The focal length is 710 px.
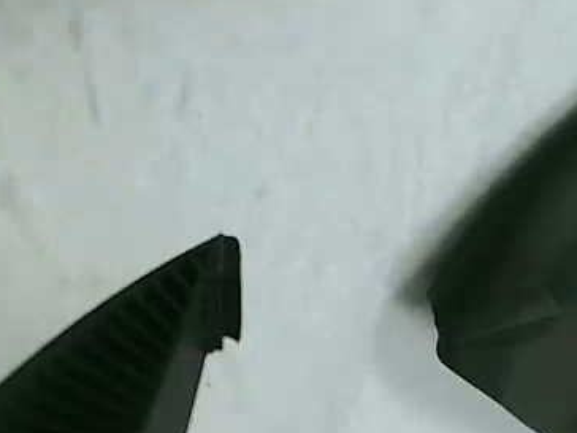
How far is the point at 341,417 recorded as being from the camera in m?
0.27

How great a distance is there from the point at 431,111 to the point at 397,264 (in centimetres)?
5.7

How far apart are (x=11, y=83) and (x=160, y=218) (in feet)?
0.22

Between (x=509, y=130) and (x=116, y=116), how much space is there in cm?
14.0

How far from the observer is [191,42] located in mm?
241

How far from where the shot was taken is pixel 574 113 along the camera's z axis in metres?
0.26

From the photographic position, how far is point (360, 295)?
0.872 feet

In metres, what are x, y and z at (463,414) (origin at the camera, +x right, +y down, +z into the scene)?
(0.066, 0.075, 0.279)

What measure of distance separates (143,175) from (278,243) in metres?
0.05

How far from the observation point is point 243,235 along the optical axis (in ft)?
0.84

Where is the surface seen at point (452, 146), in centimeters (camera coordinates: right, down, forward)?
(5.9, -2.5, 25.8)

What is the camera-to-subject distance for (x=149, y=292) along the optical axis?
117 millimetres

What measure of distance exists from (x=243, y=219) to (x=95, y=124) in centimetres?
6.1

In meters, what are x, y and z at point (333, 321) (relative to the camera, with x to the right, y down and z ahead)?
(0.017, 0.038, 0.267)

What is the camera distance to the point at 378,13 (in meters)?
0.24

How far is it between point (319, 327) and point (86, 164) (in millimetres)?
102

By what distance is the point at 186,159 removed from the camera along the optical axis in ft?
0.82

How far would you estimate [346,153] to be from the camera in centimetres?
25.5
